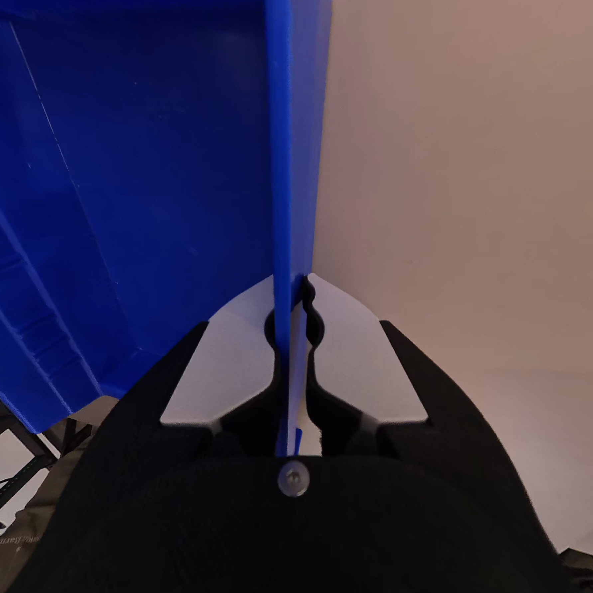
From where the picture was taken, the bin seen at [151, 180] is about 7.1 inches away.
From where the picture was taken, the spot at pixel [91, 161] is about 7.3 inches away.
From the look of it, the spot at pixel [157, 219] is 7.7 inches from the camera.
Measured from the camera, the spot at pixel [574, 78] is 4.1 inches away.
The camera sees the spot at pixel [458, 189] at a depth of 5.3 inches.
